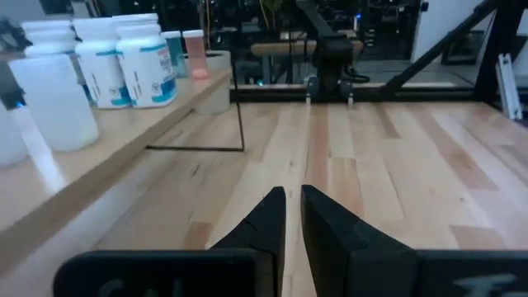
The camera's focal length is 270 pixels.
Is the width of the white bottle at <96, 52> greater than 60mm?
No
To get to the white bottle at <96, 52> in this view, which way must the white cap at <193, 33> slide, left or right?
Left
